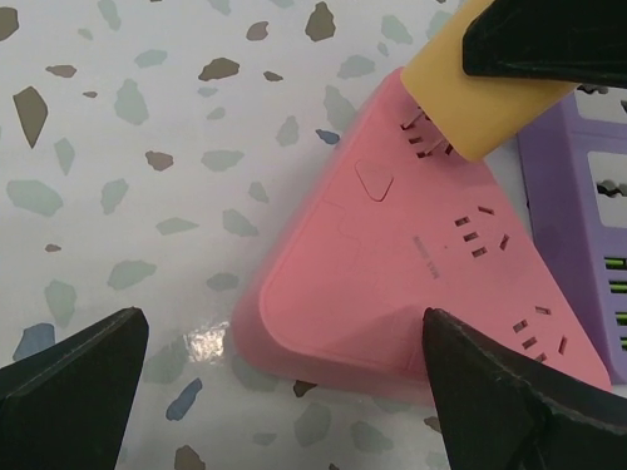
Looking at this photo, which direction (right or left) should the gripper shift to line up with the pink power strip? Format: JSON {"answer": "right"}
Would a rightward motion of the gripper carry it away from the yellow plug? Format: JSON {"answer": false}
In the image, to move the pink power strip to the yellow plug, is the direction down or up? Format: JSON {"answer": "up"}
